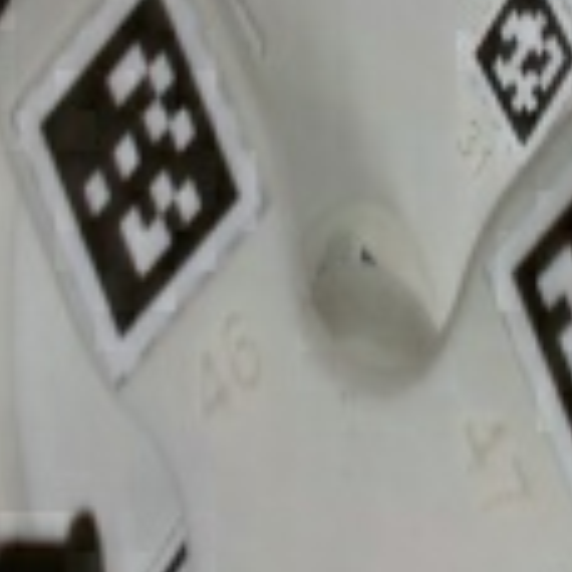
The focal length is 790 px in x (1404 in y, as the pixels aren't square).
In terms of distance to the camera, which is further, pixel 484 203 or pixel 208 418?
pixel 484 203

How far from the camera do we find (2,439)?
22.4 centimetres

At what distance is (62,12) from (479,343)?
0.061 meters

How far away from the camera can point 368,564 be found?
10.7 cm

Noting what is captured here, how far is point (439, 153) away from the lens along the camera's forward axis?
0.215 m

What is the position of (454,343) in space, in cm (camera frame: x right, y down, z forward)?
(2.2, 0.4, 10.3)

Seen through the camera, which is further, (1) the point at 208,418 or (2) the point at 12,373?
(2) the point at 12,373

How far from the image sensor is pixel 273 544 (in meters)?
0.110

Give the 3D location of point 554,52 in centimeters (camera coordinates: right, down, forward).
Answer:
(7.3, -3.6, 20.9)

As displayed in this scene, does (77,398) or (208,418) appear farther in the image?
(77,398)

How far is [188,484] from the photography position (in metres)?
0.111

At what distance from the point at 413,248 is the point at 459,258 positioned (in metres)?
0.013

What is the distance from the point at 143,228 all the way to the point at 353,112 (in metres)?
0.114

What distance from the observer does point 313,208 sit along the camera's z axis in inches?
8.63

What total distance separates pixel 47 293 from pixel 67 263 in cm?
11.7

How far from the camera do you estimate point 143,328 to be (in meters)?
0.111

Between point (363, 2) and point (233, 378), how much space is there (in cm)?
11.8

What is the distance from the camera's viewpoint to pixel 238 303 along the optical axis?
0.356 ft

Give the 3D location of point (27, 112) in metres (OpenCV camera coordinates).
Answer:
(-0.035, -0.013, 0.112)

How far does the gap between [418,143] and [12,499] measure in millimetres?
121

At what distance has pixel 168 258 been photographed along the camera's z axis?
110 millimetres
